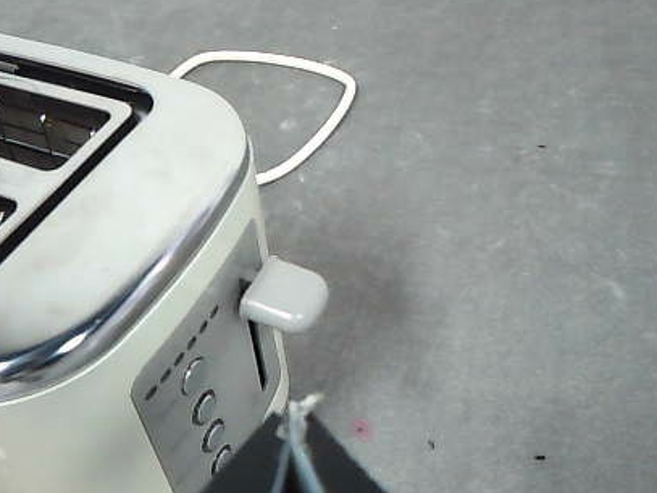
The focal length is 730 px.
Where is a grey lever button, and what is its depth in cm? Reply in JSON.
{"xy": [283, 296], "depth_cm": 27.6}
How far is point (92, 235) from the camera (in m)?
0.230
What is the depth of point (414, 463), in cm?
36.9
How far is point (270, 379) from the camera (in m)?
0.335
